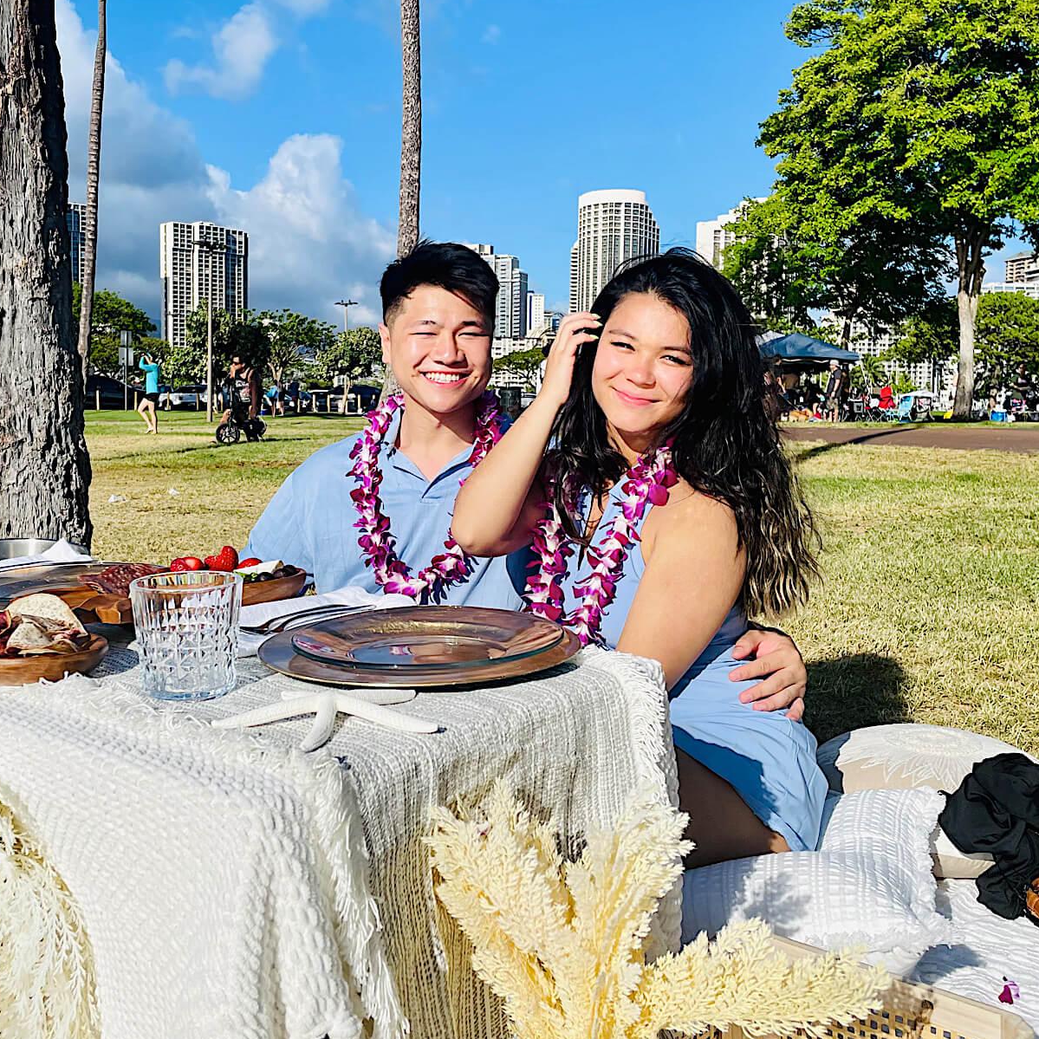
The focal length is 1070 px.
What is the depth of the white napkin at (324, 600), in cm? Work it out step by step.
Opposite edges: (237, 653), (410, 598)
True size ~ 39.7 cm
Size in pixels = sqrt((410 - 237)**2 + (653 - 598)**2) = 182 px
Depth = focal length * true size / size in pixels = 1070 * 39.7 / 182 = 233.4 cm
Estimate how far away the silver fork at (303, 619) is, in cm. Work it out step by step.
Opposite edges: (245, 632), (352, 605)
True size ~ 22.4 cm
Size in pixels = sqrt((352 - 245)**2 + (632 - 605)**2) = 110 px
Depth = focal length * true size / size in pixels = 1070 * 22.4 / 110 = 217.9 cm
